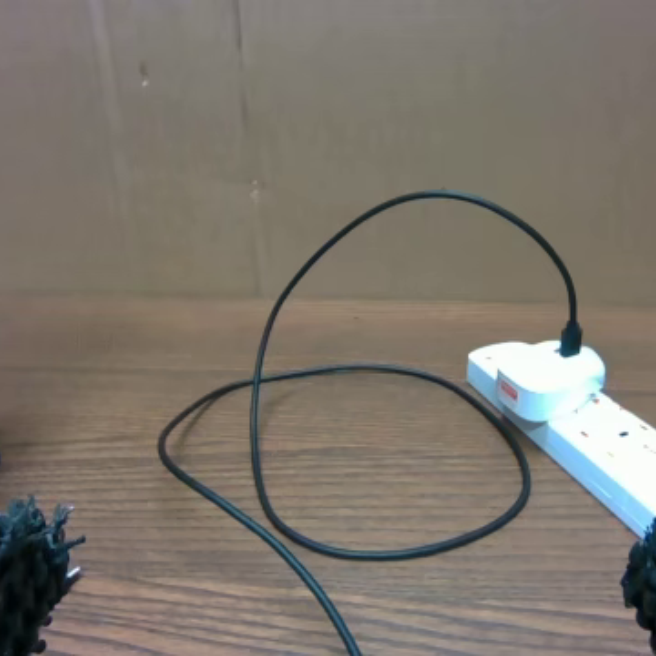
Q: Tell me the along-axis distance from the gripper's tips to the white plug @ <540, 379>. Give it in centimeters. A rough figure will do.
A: 26
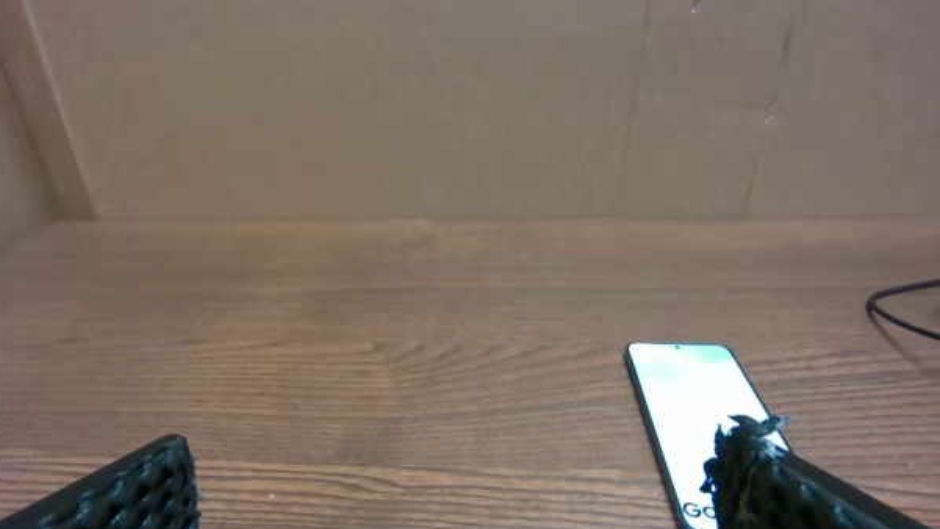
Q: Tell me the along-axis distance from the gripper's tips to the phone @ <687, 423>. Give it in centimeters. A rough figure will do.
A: 17
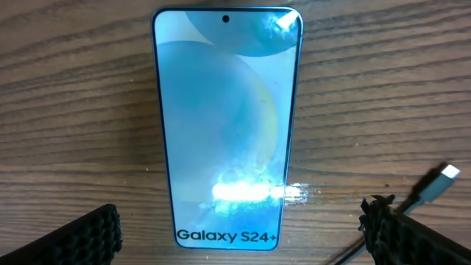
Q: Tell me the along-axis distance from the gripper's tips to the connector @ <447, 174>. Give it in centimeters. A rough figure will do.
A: 5
